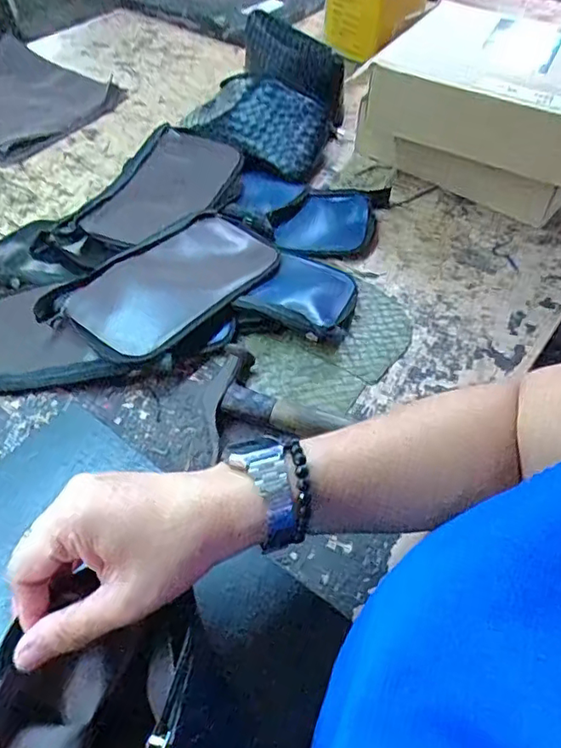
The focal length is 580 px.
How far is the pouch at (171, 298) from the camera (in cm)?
56.0
